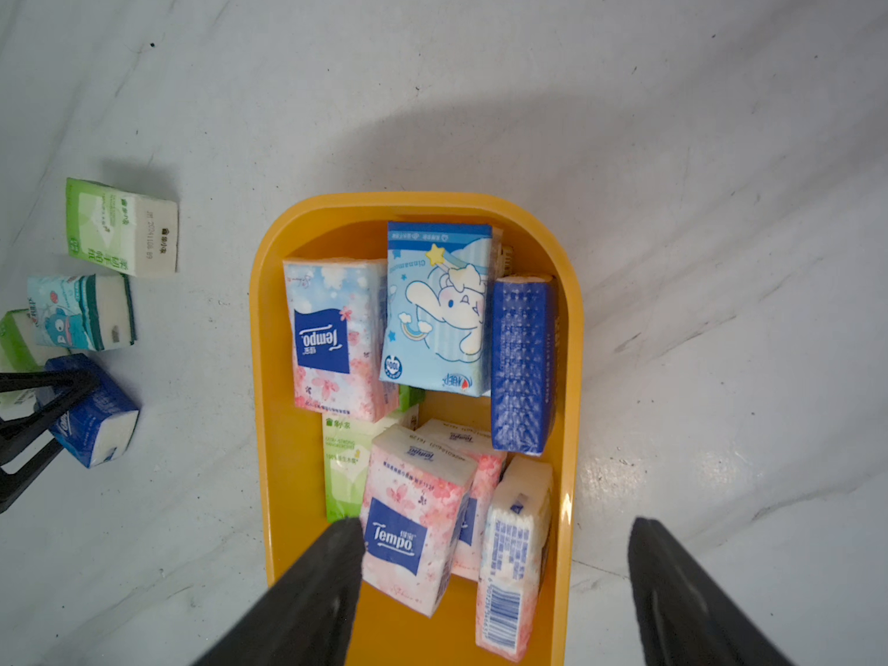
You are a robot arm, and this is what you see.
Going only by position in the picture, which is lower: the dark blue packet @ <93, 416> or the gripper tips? The gripper tips are lower in the picture.
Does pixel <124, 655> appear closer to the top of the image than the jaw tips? No.
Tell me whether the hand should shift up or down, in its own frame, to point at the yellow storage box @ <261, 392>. Move the gripper down.
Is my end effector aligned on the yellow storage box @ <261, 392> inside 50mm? No
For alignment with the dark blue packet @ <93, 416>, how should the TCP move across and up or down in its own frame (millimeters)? You'd move 313mm left and 110mm down.
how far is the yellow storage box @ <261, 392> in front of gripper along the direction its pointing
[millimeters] 101mm from the fingertips.
